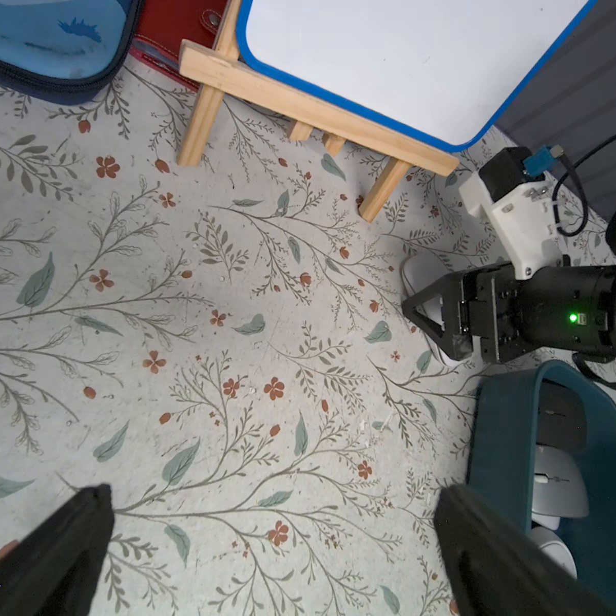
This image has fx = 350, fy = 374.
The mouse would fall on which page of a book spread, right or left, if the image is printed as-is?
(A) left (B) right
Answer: B
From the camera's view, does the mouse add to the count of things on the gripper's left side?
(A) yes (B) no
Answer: B
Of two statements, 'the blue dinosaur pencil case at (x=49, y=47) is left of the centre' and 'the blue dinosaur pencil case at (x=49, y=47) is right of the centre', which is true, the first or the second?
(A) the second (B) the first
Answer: B
